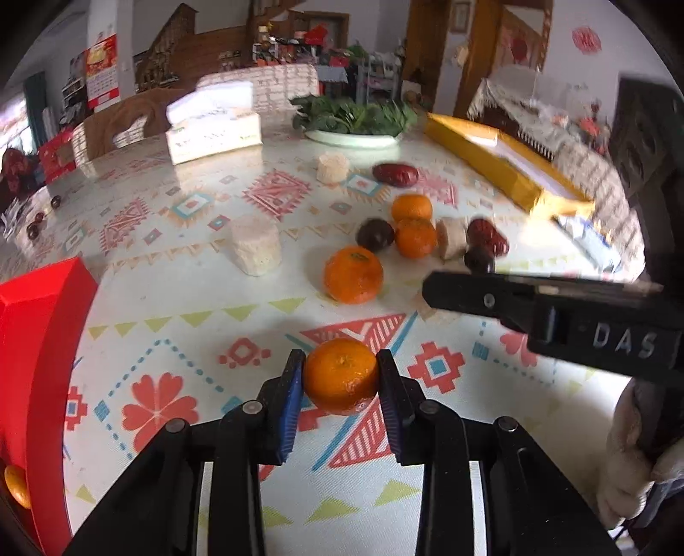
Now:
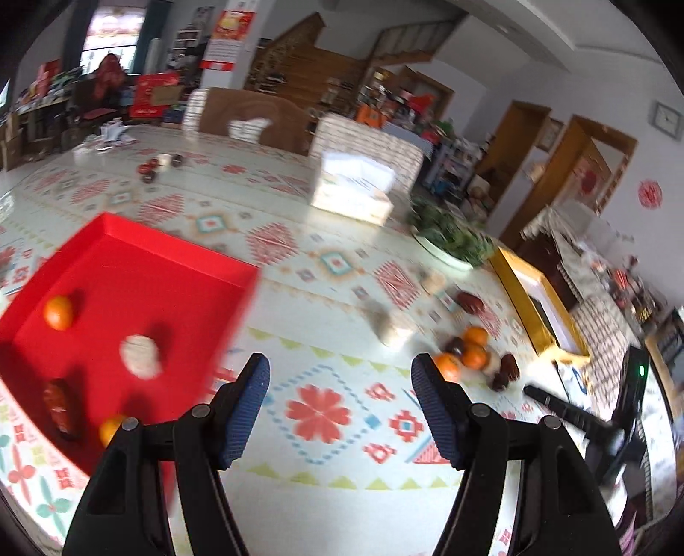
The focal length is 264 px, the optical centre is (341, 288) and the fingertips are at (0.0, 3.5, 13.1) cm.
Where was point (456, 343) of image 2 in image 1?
[375, 227]
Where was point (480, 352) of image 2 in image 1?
[422, 227]
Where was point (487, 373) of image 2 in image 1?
[449, 255]
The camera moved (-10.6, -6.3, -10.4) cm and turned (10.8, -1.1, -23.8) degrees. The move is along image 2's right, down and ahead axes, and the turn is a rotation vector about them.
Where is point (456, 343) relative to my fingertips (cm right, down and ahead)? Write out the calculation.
In image 1: (375, 227)
Lens distortion: too large to triangulate
Depth: about 29.3 cm
Right of the camera: about 14.0 cm
Down from the camera: about 6.7 cm
From the fingertips = (right, down, depth) - fingertips = (14.0, 6.7, 29.3) - (0.0, 3.5, 13.1) = (14.0, 3.2, 16.2) cm
Between the fingers? no
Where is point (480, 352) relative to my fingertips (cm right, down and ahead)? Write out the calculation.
In image 1: (422, 227)
Lens distortion: too large to triangulate
Depth: about 28.7 cm
Right of the camera: about 17.3 cm
Down from the camera: about 7.9 cm
From the fingertips = (right, down, depth) - fingertips = (17.3, 7.9, 28.7) - (0.0, 3.5, 13.1) = (17.3, 4.4, 15.6) cm
Between the fingers? no
